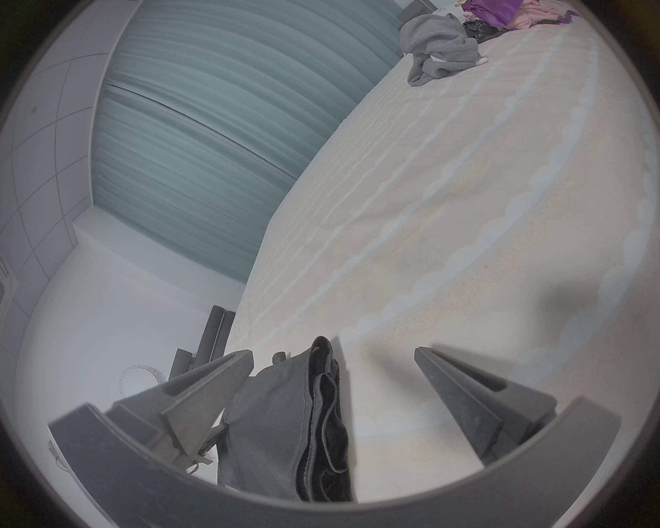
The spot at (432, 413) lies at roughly 7 centimeters from the camera.
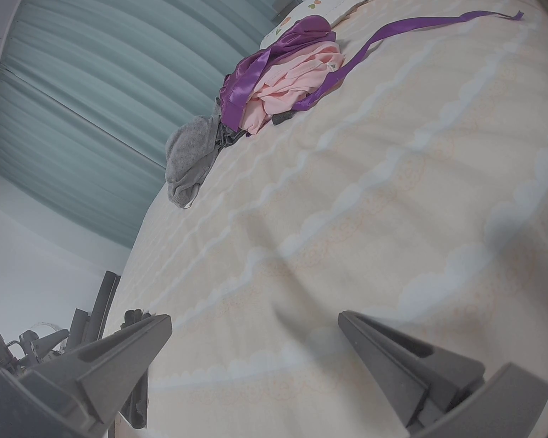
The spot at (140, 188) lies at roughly 165 centimeters from the camera.
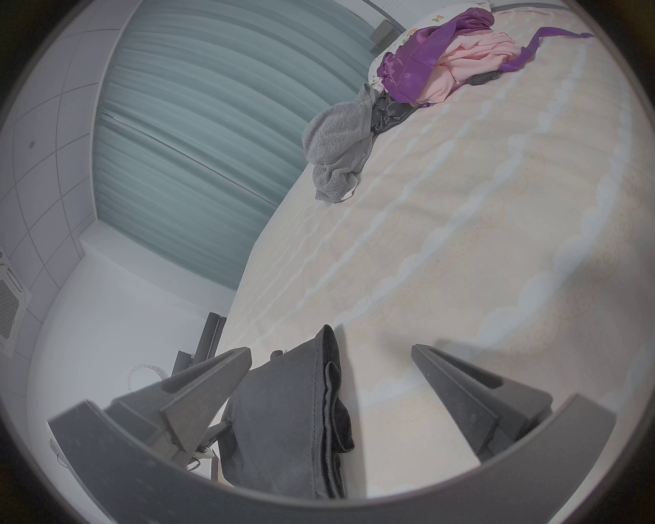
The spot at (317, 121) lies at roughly 32 centimeters from the camera.
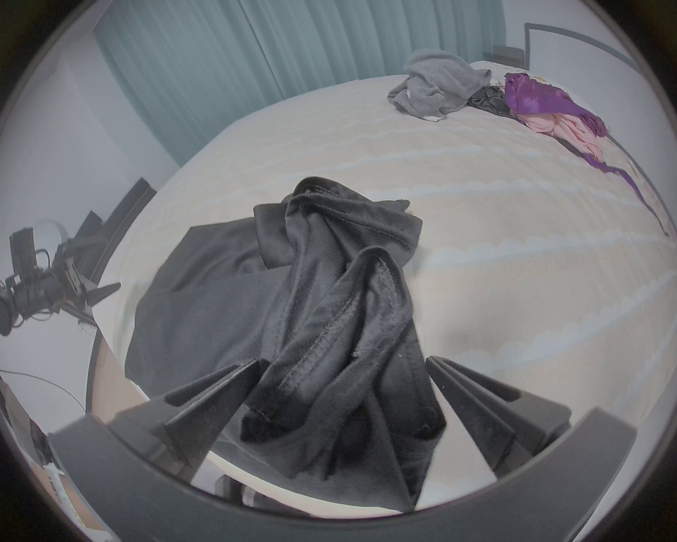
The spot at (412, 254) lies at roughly 12 centimeters from the camera.
